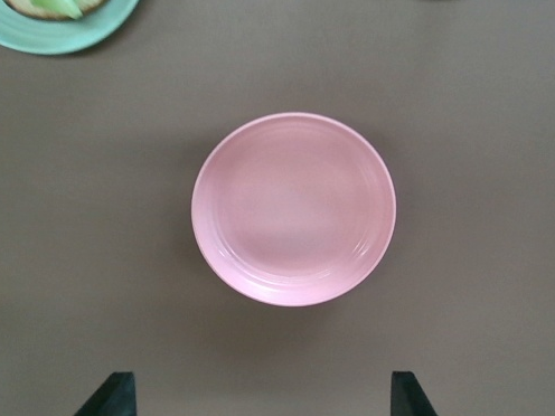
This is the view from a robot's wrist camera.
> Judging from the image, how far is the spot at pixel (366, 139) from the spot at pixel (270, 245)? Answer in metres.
roughly 0.146 metres
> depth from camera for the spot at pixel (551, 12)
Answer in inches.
Estimated at 15.2 inches.
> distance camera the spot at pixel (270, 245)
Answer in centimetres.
It's 45.5 centimetres away.
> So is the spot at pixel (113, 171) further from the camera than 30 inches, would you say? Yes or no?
No
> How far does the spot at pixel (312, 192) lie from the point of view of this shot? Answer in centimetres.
43.7 centimetres or so.
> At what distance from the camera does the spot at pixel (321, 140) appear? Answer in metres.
Roughly 0.413 metres from the viewpoint.
